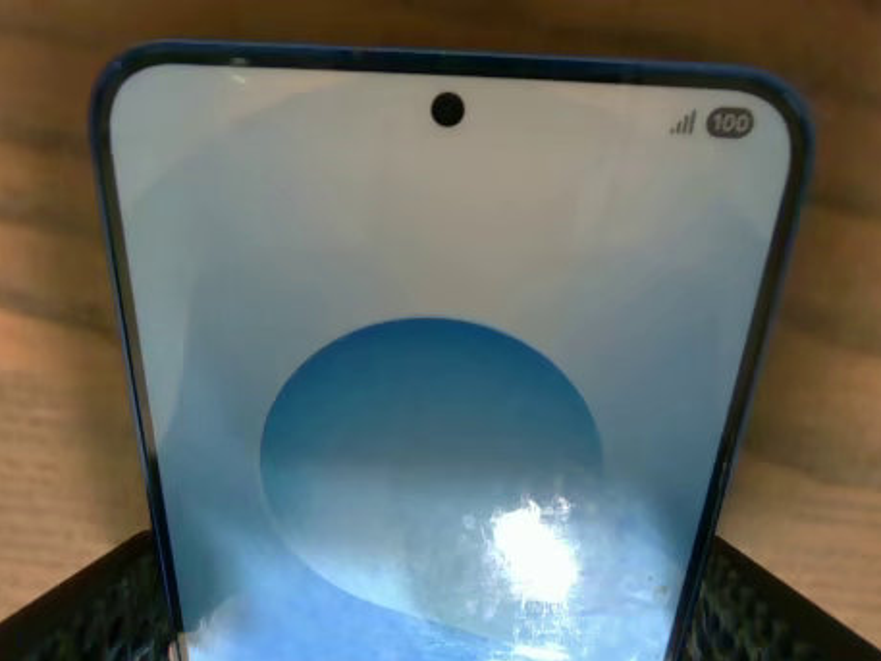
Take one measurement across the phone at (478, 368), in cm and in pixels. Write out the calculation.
True size ≈ 7.9 cm
Edges: (130, 368), (756, 368)
Size in pixels = 756 - 130 = 626 px
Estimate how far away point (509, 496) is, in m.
0.084
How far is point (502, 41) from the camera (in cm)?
6.9
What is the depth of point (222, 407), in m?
0.080
